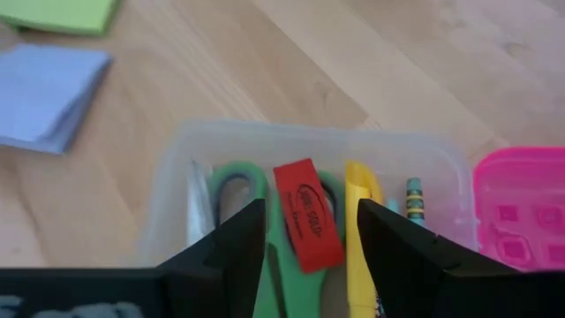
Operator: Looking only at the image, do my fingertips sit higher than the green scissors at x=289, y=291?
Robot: Yes
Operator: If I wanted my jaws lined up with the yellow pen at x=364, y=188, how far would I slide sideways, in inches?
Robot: 1.0 inches to the right
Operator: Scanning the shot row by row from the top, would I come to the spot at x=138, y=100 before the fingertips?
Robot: Yes
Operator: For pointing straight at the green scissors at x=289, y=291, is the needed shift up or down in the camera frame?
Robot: Down
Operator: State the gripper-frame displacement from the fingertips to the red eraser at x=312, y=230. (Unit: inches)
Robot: 0.1 inches to the right, 0.7 inches down and 0.5 inches forward
